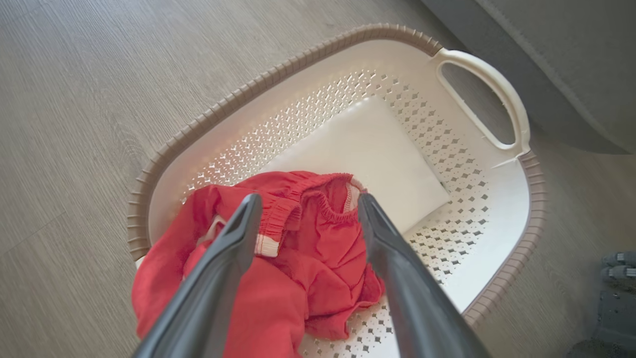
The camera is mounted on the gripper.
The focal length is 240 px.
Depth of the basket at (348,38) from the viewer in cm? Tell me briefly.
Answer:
The depth is 20.3 cm.
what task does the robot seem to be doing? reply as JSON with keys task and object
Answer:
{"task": "picking up or placing laundry at a basket", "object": "red garment"}
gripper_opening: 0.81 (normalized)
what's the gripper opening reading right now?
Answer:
The gripper opening reads 0.81 (normalized).
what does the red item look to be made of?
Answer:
thin woven fabric
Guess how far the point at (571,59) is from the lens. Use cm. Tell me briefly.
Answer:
24.8 cm.
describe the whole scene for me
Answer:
The wrist camera looks down into a cream plastic basket with a tan rim, sitting on a wood-look floor. A bunched-up red garment lies in one end of it, with the two dark gripper fingers over it. Something grey is at the top right, and there's a partly visible object at the lower right edge.
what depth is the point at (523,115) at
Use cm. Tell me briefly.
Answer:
Around 18.6 cm.
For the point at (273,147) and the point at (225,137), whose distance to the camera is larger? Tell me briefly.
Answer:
Farther: the point at (273,147)
